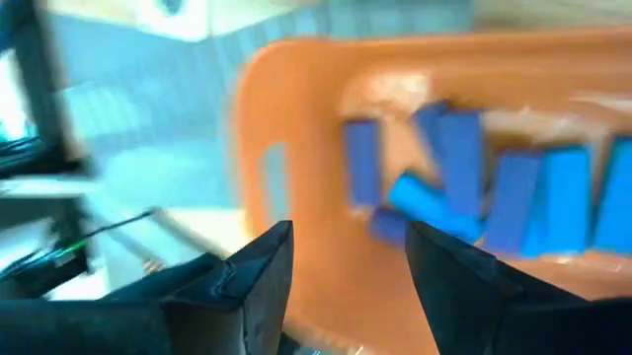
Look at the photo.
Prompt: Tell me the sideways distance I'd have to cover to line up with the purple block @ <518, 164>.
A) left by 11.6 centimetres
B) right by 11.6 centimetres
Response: B

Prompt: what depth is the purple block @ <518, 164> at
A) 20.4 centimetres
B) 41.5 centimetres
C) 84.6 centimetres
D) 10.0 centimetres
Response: A

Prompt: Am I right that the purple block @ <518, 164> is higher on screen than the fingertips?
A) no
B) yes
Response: B

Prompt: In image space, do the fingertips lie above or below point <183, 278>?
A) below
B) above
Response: B

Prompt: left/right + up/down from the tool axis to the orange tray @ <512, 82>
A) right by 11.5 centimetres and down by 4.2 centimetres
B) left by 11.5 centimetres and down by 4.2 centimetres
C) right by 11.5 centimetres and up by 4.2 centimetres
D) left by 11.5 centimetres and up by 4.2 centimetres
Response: C

